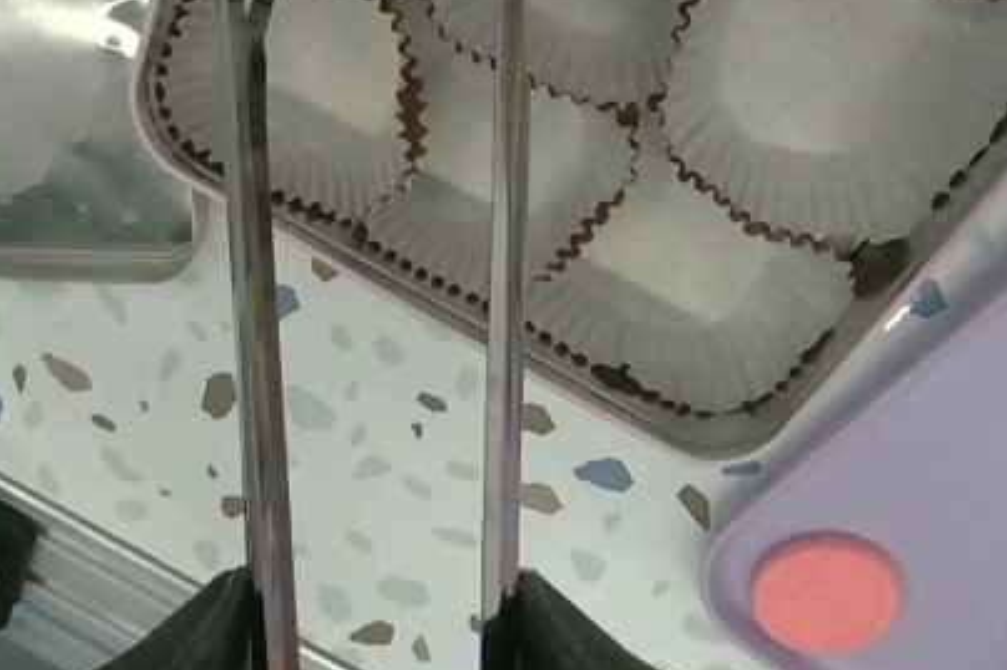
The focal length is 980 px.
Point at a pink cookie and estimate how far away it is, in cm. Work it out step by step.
Pixel: (828, 591)
Endpoints: (754, 594), (901, 594)
Size in the image = 901 - 754 = 147 px
Actual size ≈ 4.4 cm
Distance = focal length · actual size / size in the image = 980 · 4.4 / 147 = 29.3 cm
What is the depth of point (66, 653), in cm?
44.9
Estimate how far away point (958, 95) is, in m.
0.22
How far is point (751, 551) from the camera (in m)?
0.32
